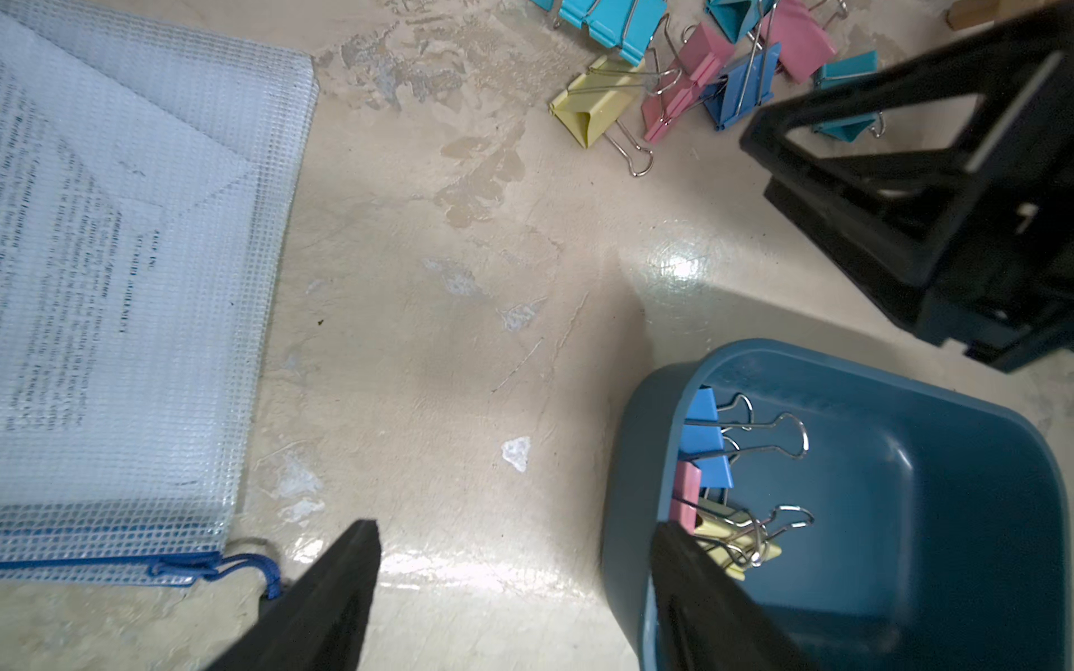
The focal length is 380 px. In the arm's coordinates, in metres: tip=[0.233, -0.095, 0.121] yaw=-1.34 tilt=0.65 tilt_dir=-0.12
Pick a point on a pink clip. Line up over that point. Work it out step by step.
Pink clip: at (800, 33)
Spot straight below the gripper: (469, 456)
Offset right in the picture ~ 0.215 m
Offset up in the picture ~ 0.252 m
Picture right, in the arm's axes = (cos(yaw), sin(yaw)) = (cos(-1.34), sin(-1.34)) = (0.229, -0.973)
Picture up, in the arm's axes = (-sin(yaw), cos(yaw)) = (0.973, 0.229)
Move = offset right * picture right + offset up * picture up = 0.215 * (0.229, -0.973) + 0.252 * (0.973, 0.229) = (0.294, -0.151) m
Goal = tip + move = (0.233, -0.095) + (0.294, -0.151) = (0.527, -0.246) m
Length of the move = sqrt(0.294**2 + (-0.151)**2) = 0.331 m
Already lined up (within 0.02 m)? 0.331 >= 0.02, so no
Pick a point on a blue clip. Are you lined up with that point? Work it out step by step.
Blue clip: at (721, 96)
Spot straight below the gripper: (469, 456)
Offset right in the picture ~ 0.159 m
Offset up in the picture ~ 0.208 m
Picture right, in the arm's axes = (cos(yaw), sin(yaw)) = (cos(-1.34), sin(-1.34)) = (0.229, -0.973)
Picture up, in the arm's axes = (-sin(yaw), cos(yaw)) = (0.973, 0.229)
Move = offset right * picture right + offset up * picture up = 0.159 * (0.229, -0.973) + 0.208 * (0.973, 0.229) = (0.239, -0.107) m
Goal = tip + move = (0.233, -0.095) + (0.239, -0.107) = (0.472, -0.202) m
Length of the move = sqrt(0.239**2 + (-0.107)**2) = 0.262 m
Lined up (within 0.02 m)? 0.262 >= 0.02, so no
